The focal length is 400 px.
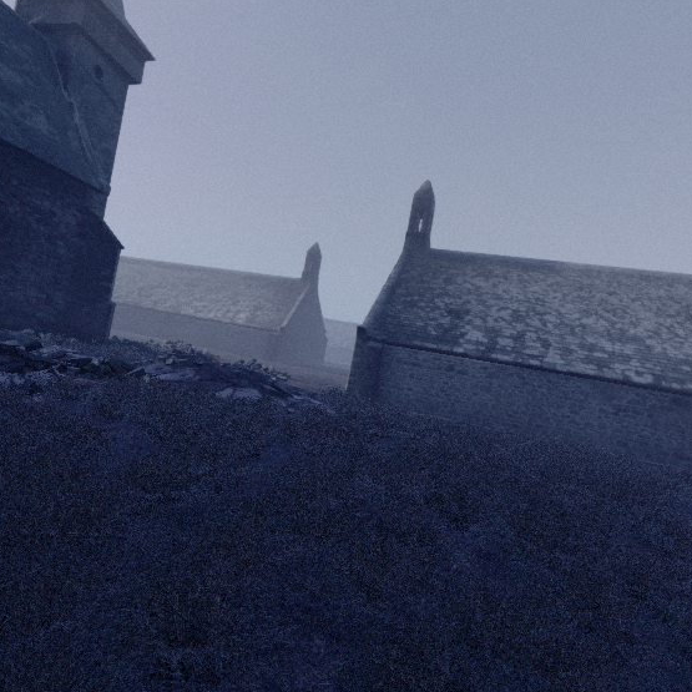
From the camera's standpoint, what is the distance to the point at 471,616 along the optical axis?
267 cm

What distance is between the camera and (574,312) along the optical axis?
1922 cm

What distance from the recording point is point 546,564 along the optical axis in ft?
12.9

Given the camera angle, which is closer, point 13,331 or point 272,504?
point 272,504

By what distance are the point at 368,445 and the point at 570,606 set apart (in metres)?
4.83

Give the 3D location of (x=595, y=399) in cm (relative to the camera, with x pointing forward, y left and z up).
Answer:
(1620, -984, -214)

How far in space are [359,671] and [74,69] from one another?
24.2m

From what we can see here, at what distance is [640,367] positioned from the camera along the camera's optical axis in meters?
16.4

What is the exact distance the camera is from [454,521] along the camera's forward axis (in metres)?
4.81

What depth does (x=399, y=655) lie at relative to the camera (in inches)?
93.8

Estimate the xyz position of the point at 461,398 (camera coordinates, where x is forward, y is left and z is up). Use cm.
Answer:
(1743, -497, -228)

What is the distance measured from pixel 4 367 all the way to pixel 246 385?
5.73 m

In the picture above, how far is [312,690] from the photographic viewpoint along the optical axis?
2.25m

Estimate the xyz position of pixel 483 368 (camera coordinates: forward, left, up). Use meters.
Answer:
(17.30, -5.82, -0.98)

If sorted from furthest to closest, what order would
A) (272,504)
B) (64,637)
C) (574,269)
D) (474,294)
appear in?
(574,269)
(474,294)
(272,504)
(64,637)

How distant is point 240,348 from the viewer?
38.1 m

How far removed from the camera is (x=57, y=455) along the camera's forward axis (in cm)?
383

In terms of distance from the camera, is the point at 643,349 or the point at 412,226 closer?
the point at 643,349

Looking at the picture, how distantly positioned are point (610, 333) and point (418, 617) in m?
19.1

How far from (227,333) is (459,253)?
2375cm

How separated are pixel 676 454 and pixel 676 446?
28 centimetres

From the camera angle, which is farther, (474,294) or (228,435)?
(474,294)

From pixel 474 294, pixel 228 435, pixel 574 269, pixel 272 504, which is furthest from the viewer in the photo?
pixel 574 269
